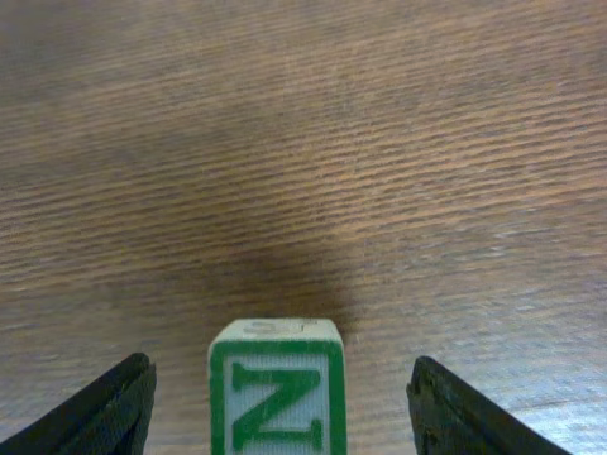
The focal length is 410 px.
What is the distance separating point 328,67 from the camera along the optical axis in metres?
0.12

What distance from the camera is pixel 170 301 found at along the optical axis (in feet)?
0.39

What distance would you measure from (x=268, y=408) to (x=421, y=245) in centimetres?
6.3

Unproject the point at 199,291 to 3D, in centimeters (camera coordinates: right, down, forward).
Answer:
(-3.1, 1.9, 12.0)

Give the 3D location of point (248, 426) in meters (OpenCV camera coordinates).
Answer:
(-0.012, 0.042, 0.086)

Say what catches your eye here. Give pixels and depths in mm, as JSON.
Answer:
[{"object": "green block", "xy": [276, 378], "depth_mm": 87}]

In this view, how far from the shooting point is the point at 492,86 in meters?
0.12

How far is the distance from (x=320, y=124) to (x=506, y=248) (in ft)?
0.21

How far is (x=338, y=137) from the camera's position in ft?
0.41

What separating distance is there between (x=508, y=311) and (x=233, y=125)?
97mm

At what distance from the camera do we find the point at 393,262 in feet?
0.40

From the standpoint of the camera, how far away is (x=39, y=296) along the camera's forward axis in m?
0.12

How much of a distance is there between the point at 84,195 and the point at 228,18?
2.79 inches

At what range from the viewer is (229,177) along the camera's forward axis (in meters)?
0.12

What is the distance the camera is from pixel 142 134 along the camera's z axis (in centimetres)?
12.3
